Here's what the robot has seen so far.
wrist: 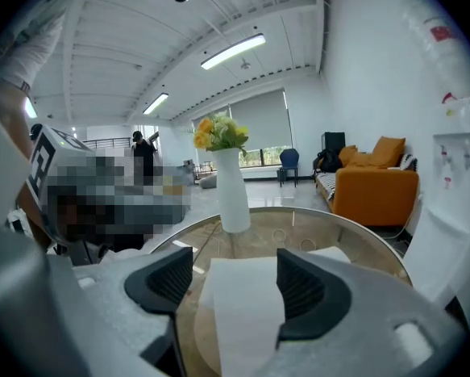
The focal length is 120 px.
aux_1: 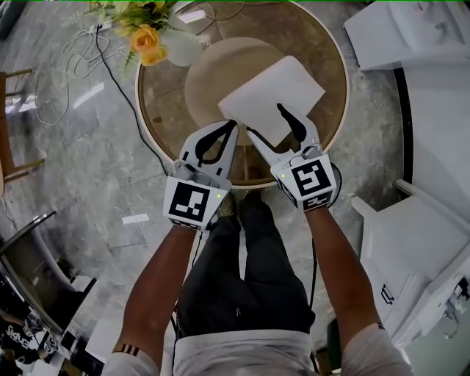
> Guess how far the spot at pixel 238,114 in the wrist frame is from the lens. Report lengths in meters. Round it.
~3.5 meters
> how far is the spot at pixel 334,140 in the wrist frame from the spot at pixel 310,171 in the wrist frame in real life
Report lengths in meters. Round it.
~1.1 meters
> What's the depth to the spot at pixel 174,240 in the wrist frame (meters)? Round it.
~0.4 meters
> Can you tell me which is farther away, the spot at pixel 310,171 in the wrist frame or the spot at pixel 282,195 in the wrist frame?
the spot at pixel 310,171 in the wrist frame
